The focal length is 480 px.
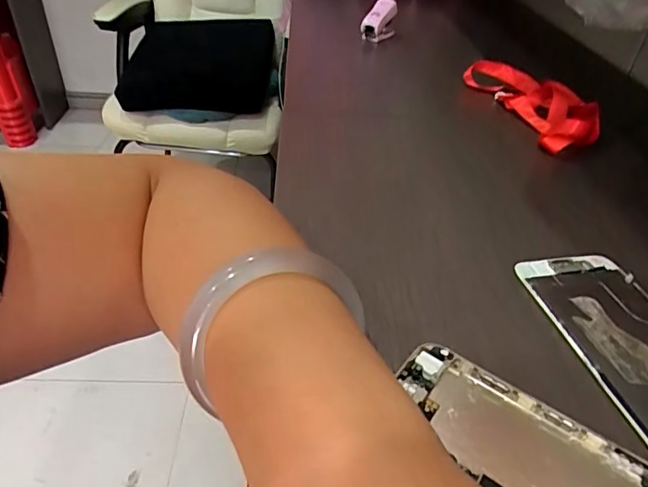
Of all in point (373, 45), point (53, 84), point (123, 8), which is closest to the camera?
point (373, 45)

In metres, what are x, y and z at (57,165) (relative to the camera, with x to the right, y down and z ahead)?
(-0.129, -0.038, 0.234)

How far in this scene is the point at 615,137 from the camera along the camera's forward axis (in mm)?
420

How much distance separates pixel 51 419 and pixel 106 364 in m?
0.156

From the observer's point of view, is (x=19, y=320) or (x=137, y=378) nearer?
(x=19, y=320)

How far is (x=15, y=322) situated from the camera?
7.70 inches

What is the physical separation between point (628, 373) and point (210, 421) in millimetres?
1054

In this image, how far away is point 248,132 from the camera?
1.395 metres

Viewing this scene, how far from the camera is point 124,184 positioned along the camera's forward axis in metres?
0.241

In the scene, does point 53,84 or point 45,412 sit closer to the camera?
point 45,412

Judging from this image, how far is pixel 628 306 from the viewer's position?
259 mm

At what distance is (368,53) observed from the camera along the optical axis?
0.641 m

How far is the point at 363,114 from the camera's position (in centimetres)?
80.4

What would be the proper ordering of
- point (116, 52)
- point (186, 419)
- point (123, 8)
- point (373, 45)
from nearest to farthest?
point (373, 45) < point (186, 419) < point (116, 52) < point (123, 8)

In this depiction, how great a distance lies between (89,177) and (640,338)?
28.2 cm

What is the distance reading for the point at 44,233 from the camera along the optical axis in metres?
0.202

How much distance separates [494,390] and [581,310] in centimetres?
7.6

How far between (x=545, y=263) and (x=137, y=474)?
1018 millimetres

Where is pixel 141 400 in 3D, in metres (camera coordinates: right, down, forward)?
(-0.432, 0.370, 1.144)

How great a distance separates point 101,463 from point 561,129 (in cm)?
107.8

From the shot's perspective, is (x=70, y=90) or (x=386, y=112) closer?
(x=386, y=112)

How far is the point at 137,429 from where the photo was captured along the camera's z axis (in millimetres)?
1096

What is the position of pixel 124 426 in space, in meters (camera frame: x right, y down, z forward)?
(-0.452, 0.416, 1.096)
